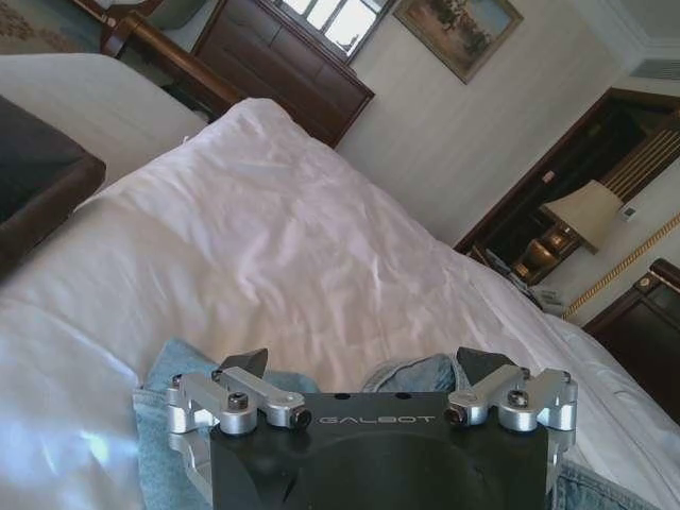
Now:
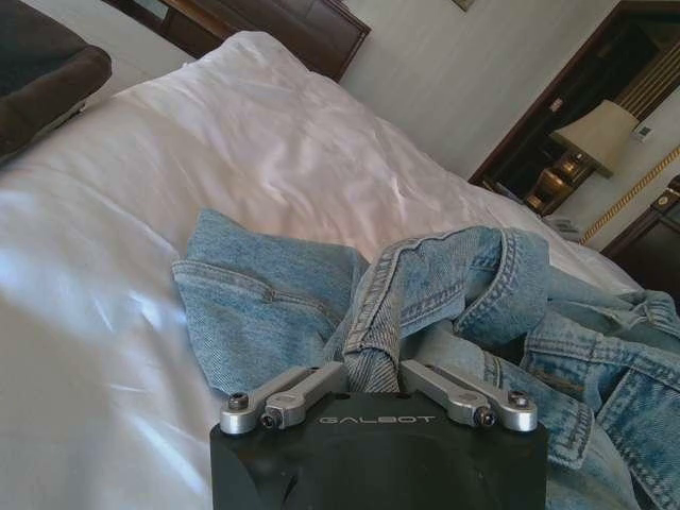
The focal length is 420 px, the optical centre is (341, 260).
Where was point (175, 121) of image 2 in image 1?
[161, 220]
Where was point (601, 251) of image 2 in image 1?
[584, 326]
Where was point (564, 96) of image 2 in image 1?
[556, 169]
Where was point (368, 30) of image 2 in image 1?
[372, 94]
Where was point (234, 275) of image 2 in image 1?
hidden
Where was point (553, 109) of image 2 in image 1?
[544, 180]
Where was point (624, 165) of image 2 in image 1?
[609, 242]
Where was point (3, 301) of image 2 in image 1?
out of view
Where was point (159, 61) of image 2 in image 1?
[166, 122]
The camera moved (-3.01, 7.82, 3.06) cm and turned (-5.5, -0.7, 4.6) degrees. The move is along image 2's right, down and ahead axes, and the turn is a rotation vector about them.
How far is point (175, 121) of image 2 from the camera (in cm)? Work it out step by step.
Same point in image 1: (161, 220)
Lens distortion: small
With the camera's turn undone = (161, 220) rotated by (5.5, 0.7, -4.6) degrees = (161, 194)
Shift in y = 194 - 121 = 73 px
Pixels from centre = 194 - 260 = -66 px
Depth = (focal length × move down - pixels from centre × move ahead) / shift = (420 × 7.82 - (-66) × 3.06) / 73 = (3284.4 - (-201.96)) / 73 = 3486.36 / 73 = 47.8 cm
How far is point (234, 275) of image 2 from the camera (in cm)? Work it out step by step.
Same point in image 1: hidden, so can't triangulate
Depth ≈ 27.5 cm
